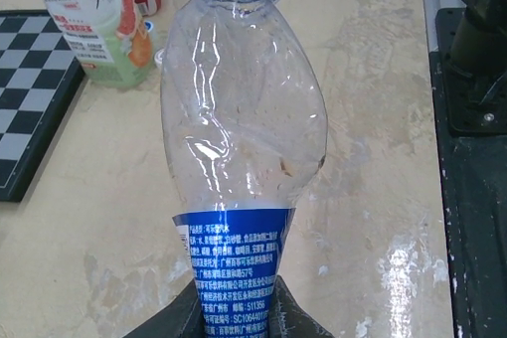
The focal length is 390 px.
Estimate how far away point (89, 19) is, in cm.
39.9
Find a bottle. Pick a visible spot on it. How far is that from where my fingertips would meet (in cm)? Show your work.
Where the fingertips would meet: pixel (240, 284), depth ~ 14.8 cm
Bottle: pixel (94, 12), depth ~ 39.5 cm
Ahead = object depth - fingertip depth = 39.5 - 14.8 = 24.7 cm
Right of the fingertips ~ -16.4 cm
Down from the fingertips ~ -23.8 cm
Total distance = sqrt(ahead**2 + right**2 + down**2) = sqrt(24.7**2 + (-16.4)**2 + (-23.8)**2) = 38.0 cm
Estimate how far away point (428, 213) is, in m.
0.36
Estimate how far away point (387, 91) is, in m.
0.44
